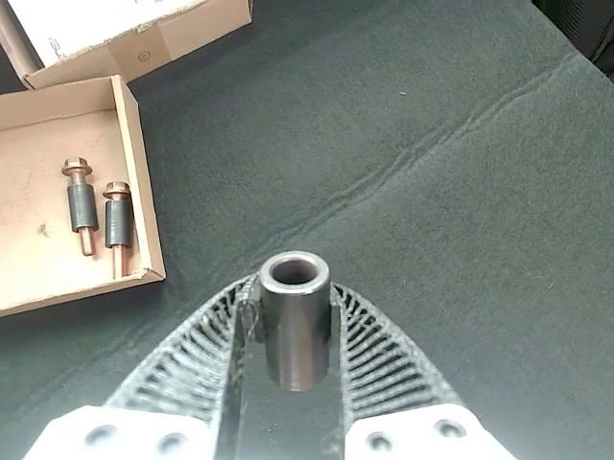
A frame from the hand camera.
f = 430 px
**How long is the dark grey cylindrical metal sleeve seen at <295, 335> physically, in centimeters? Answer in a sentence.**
The true length of the dark grey cylindrical metal sleeve seen at <295, 335>, not its pixel size, is 4.2 cm.

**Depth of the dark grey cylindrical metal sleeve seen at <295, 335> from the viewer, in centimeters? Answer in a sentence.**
The dark grey cylindrical metal sleeve seen at <295, 335> is at a depth of 11.9 cm.

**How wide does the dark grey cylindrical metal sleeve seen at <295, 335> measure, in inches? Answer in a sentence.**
A gripper closing on the dark grey cylindrical metal sleeve seen at <295, 335> needs an opening of about 0.7 in.

